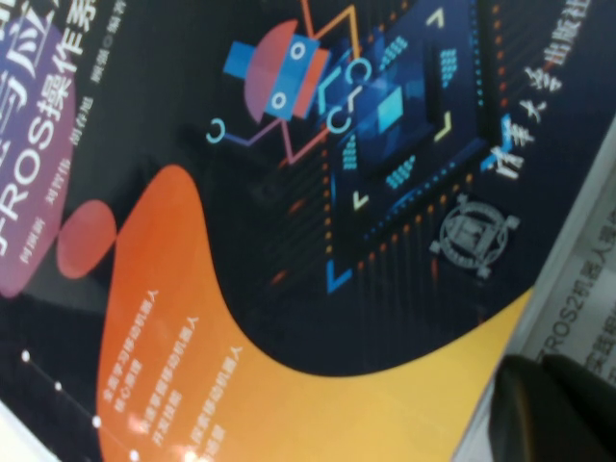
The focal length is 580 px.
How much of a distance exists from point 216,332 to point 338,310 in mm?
38

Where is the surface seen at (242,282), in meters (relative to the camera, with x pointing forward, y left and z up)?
(0.159, 0.018, -0.011)

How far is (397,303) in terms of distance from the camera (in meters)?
0.137

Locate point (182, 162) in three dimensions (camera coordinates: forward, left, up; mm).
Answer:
(172, 36, 24)

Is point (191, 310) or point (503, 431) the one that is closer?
point (503, 431)

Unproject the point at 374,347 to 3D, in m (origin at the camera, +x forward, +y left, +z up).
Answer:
(0.140, -0.016, -0.025)

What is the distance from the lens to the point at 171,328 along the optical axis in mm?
169

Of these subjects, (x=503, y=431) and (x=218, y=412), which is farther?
(x=218, y=412)

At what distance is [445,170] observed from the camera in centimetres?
13.4

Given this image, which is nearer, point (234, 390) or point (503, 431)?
point (503, 431)

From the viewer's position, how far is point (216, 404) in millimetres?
161

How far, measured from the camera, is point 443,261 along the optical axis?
133 millimetres

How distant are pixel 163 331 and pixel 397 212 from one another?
78 mm

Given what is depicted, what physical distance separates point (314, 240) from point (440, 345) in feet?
0.133

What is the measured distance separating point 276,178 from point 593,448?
0.099 m

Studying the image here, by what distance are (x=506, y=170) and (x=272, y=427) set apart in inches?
3.38

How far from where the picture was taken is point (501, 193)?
128mm

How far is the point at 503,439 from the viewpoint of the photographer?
0.110m

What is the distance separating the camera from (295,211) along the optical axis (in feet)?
0.498

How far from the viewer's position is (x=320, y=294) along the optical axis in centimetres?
14.7

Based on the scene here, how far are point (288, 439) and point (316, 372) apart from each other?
1.9cm
